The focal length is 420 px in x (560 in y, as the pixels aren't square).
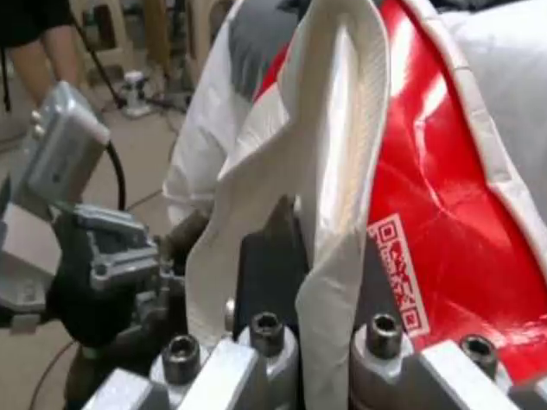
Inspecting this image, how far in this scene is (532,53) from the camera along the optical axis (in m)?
0.39

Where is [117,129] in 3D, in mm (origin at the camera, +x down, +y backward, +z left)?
(-274, -2004, 754)

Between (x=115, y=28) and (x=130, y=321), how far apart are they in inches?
92.77

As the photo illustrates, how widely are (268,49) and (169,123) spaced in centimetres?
136.2

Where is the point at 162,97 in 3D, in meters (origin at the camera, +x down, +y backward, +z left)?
(-0.421, -2.201, 0.587)

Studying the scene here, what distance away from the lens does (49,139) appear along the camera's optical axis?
259 mm

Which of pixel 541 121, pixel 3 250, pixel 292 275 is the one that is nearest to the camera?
pixel 292 275

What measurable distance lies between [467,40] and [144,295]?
376mm

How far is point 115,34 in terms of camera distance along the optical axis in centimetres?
238.3

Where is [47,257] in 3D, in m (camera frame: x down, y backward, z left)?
(0.026, -0.271, 0.149)

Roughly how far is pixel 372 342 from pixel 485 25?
1.420 feet

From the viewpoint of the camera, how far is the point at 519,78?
0.39m

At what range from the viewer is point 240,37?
86.6 centimetres

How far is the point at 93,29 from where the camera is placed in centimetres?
230.8

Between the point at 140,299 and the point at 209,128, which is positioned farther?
the point at 209,128

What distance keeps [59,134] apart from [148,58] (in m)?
2.57

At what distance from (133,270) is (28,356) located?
831 millimetres

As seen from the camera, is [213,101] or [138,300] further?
[213,101]

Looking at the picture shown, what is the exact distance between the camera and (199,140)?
3.111 ft

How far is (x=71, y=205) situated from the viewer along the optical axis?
0.28 m

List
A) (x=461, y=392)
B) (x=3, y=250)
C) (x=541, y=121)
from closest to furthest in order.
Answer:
1. (x=461, y=392)
2. (x=3, y=250)
3. (x=541, y=121)

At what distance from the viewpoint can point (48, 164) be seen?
0.862 feet
